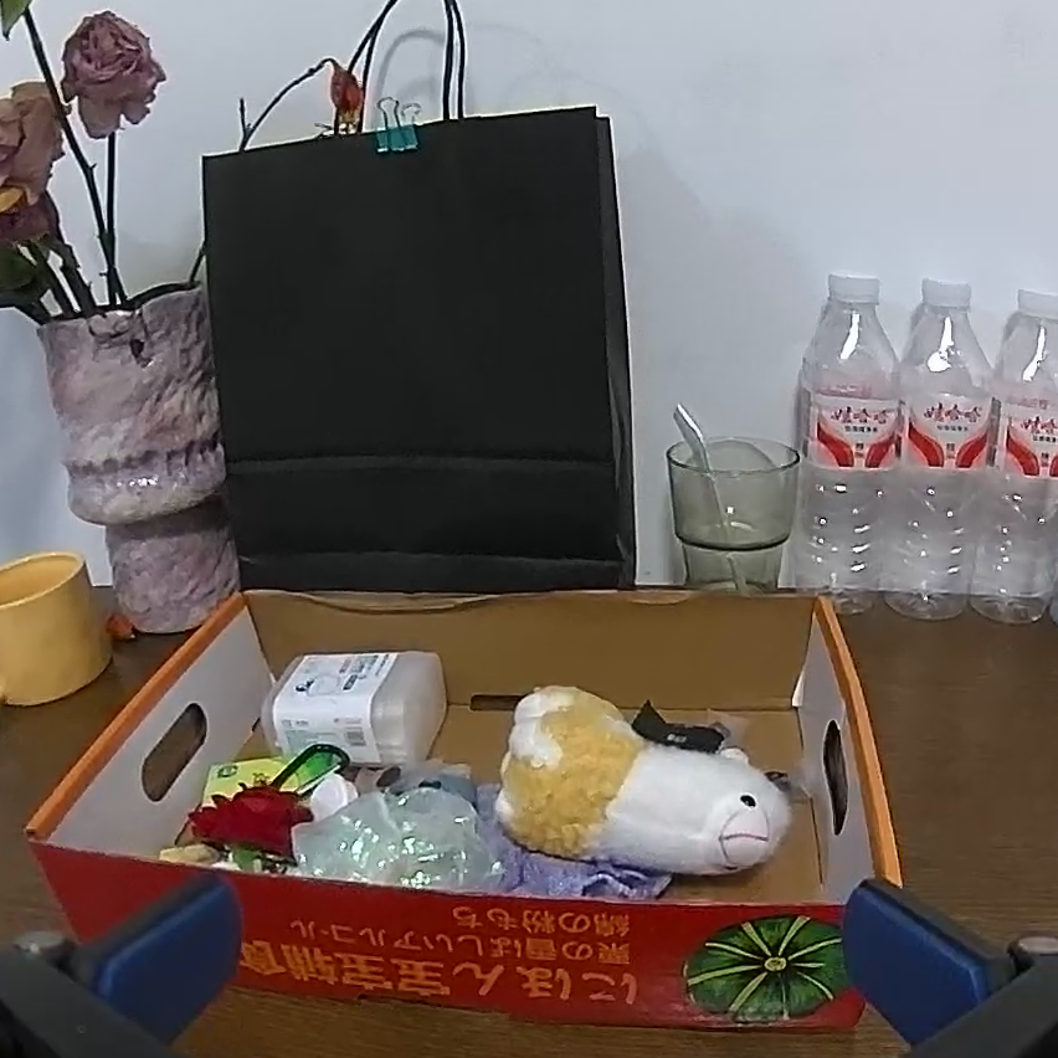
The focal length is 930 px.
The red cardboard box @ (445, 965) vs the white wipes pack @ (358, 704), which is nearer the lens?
red cardboard box
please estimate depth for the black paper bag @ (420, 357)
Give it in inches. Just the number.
20.1
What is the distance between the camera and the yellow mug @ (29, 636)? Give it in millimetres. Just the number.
539
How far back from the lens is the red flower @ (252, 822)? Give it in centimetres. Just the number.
37.1
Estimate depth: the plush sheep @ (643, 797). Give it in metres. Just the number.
0.359
